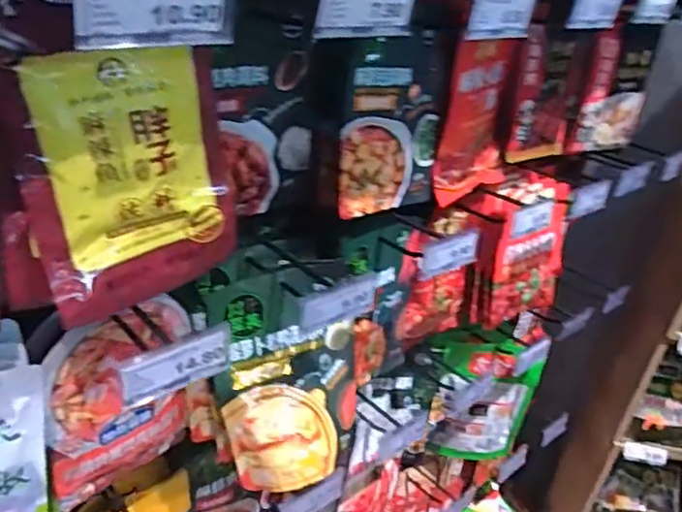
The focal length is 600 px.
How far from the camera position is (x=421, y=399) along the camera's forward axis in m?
1.111

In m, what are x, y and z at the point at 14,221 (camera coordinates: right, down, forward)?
(-0.242, -0.025, 0.445)

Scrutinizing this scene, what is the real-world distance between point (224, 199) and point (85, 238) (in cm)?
12.4

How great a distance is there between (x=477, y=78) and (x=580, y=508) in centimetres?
115.6

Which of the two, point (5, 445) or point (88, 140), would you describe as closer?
point (88, 140)

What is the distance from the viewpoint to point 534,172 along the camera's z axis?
42.89 inches

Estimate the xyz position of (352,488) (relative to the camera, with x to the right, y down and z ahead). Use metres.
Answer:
(0.017, 0.353, 0.912)

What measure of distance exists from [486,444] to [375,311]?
0.551 metres

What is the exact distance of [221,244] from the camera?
1.819ft

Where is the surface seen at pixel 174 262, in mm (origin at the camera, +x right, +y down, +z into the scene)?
(-142, 5, 514)

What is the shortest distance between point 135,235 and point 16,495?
0.872ft

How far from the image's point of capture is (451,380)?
1.148 metres

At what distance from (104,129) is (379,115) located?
34.4 cm

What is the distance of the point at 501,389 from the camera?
115.2 centimetres

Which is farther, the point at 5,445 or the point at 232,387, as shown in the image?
the point at 232,387

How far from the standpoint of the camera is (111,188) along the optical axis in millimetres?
460

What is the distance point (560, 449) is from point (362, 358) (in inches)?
41.38

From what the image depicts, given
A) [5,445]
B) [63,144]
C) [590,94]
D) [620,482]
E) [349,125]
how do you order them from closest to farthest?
[63,144]
[5,445]
[349,125]
[590,94]
[620,482]

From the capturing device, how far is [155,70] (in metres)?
0.464

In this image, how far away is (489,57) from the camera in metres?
0.850

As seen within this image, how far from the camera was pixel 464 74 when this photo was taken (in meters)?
0.788

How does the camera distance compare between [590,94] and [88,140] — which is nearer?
[88,140]

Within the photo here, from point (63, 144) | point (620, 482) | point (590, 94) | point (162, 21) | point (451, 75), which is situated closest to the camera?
point (162, 21)
